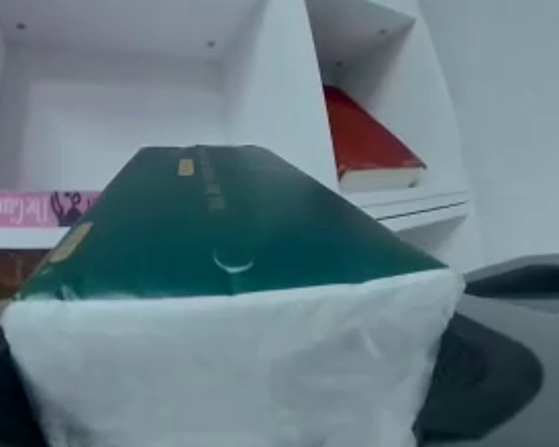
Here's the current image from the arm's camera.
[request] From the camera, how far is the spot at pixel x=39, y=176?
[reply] around 37.3 centimetres
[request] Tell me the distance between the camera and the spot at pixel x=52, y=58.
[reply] around 36.7 centimetres
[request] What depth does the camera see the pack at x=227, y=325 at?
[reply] around 5.7 centimetres
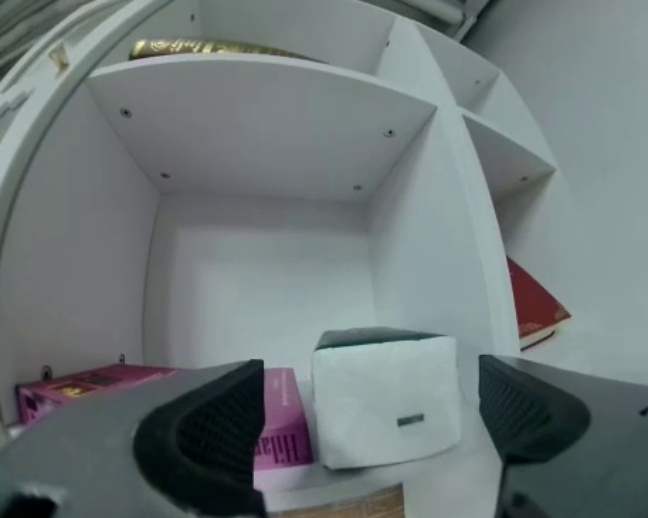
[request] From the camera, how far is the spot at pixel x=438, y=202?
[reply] around 19.5 centimetres
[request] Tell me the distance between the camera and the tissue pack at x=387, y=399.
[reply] around 10.1 centimetres
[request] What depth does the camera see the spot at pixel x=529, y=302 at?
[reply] around 20.6 centimetres
